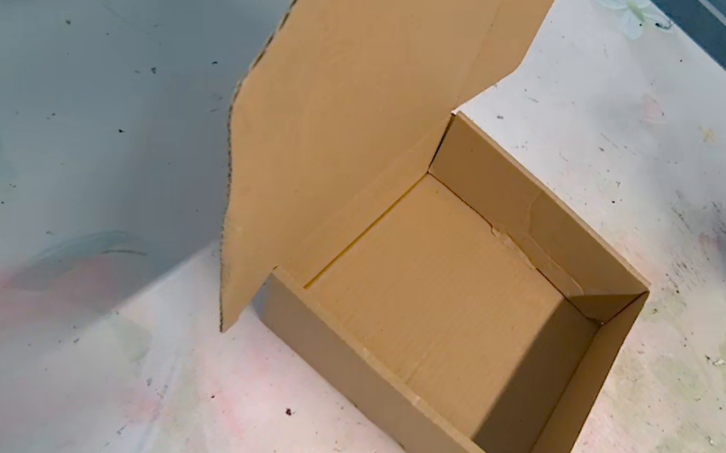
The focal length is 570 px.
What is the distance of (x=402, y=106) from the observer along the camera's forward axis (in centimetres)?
24.7

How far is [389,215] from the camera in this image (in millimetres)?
351

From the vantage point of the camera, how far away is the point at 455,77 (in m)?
0.278

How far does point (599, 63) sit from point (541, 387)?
302 mm

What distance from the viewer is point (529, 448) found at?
0.297 m

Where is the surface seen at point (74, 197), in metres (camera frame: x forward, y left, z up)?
(0.316, 0.134, 0.012)

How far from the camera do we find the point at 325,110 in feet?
0.626

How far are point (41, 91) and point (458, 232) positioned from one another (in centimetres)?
23.1

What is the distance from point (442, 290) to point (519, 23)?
145 mm

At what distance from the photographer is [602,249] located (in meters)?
0.316

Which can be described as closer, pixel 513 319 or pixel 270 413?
pixel 270 413

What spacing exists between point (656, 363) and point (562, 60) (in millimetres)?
255

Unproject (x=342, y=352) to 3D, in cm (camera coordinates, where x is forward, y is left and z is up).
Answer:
(26.3, 0.7, -5.4)

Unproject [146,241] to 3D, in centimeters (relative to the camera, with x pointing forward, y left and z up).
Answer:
(31.2, 10.1, -0.8)

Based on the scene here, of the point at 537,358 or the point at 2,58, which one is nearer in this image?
the point at 537,358

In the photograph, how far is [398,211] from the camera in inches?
13.92

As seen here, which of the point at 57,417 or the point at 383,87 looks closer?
the point at 383,87

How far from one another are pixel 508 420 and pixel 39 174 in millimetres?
262

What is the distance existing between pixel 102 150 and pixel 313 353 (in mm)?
150

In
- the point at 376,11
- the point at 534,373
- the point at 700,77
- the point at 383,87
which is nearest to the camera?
the point at 376,11

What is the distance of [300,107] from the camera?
175 mm

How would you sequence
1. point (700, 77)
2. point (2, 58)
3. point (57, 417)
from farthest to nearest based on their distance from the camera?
point (700, 77) → point (2, 58) → point (57, 417)

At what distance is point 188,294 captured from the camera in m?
0.303
